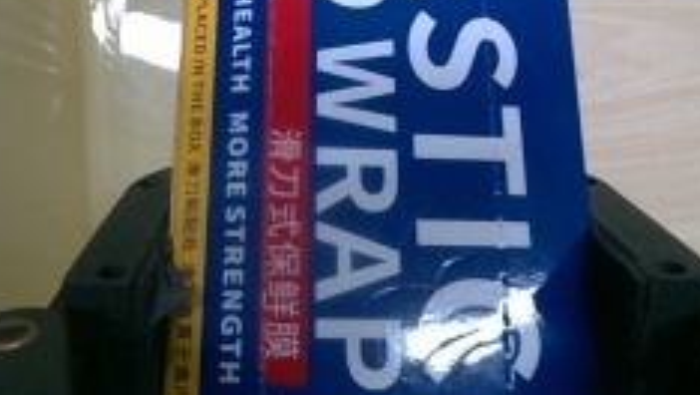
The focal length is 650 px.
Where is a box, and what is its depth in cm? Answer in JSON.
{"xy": [381, 366], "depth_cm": 8.0}
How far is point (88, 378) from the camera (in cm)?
7.4
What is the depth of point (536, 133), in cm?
8.9
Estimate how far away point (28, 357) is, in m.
0.064
